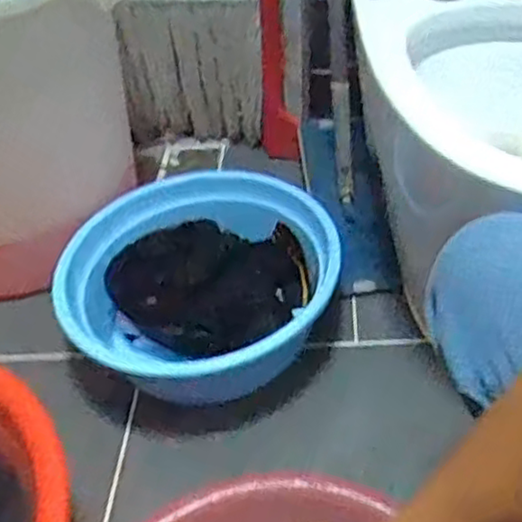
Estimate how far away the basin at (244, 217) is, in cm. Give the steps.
Opposite edges: (50, 288), (337, 286)
True size ~ 39.5 cm
Size in the image = sqrt((337 - 50)**2 + (288 - 286)**2) = 287 px
Focal length ~ 680 px
Depth = focal length * true size / size in the image = 680 * 39.5 / 287 = 93.6 cm
